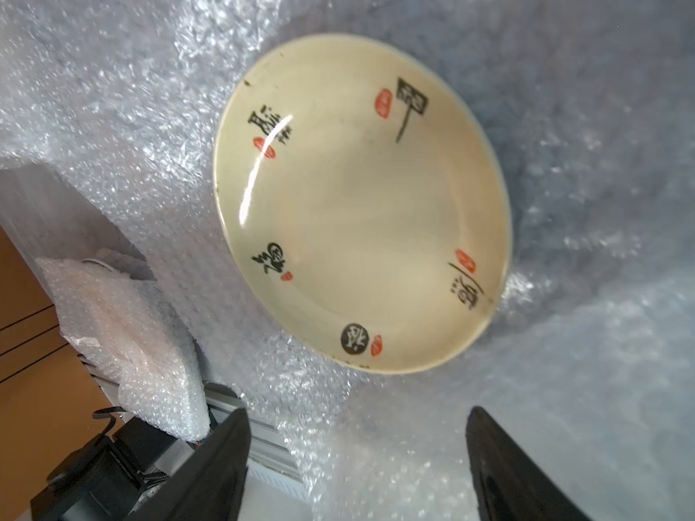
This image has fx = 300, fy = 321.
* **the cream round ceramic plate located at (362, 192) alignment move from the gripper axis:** right: 0.1 centimeters; up: 5.3 centimeters
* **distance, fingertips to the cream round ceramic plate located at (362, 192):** 8.8 centimeters
